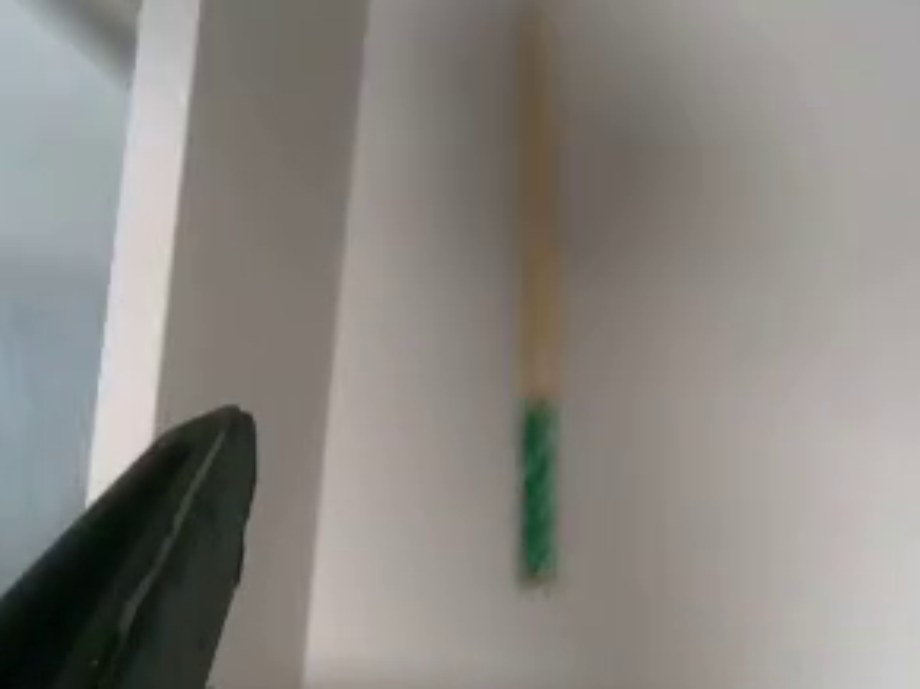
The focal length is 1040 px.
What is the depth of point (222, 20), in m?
0.313
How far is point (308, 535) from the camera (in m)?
0.411
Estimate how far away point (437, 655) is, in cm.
41.6
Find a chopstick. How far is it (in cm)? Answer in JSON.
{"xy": [535, 304], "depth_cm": 43.1}
